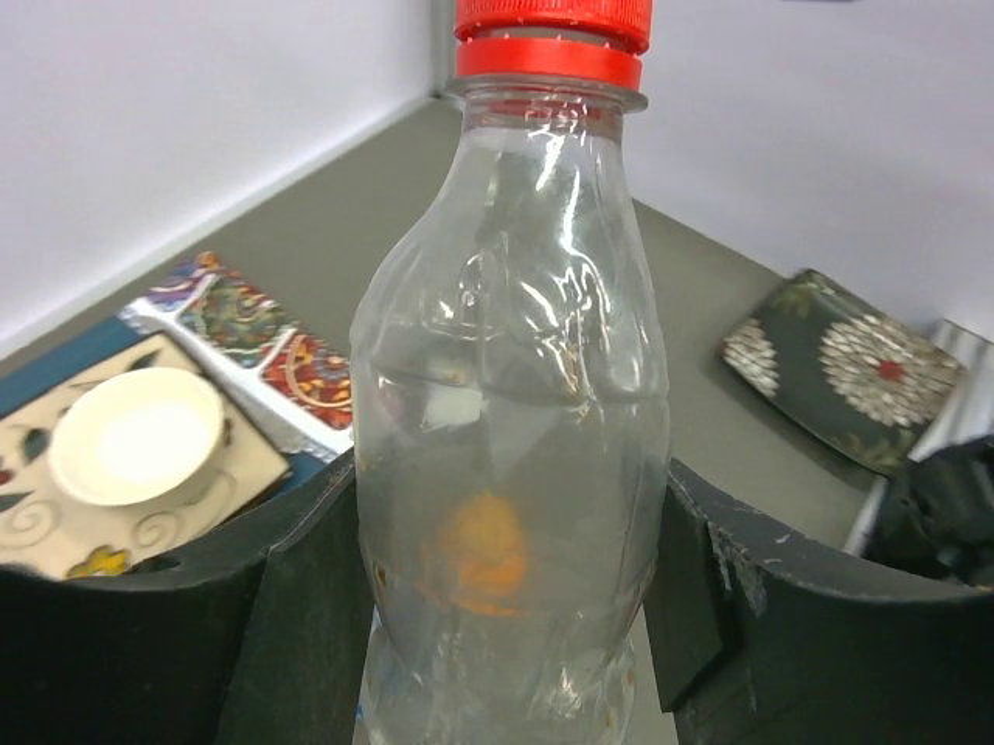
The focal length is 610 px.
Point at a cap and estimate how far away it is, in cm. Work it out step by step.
Position in the image: (598, 38)
Edges: (460, 45), (648, 45)
Apparent size = 648 - 460 = 188 px
Physical size: about 2.7 cm
Depth = focal length * physical size / apparent size = 610 * 2.7 / 188 = 8.8 cm
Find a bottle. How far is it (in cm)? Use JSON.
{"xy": [508, 360], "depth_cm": 8.3}
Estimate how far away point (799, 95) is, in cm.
60.8
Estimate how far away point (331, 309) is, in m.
0.62
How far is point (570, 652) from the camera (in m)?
0.10
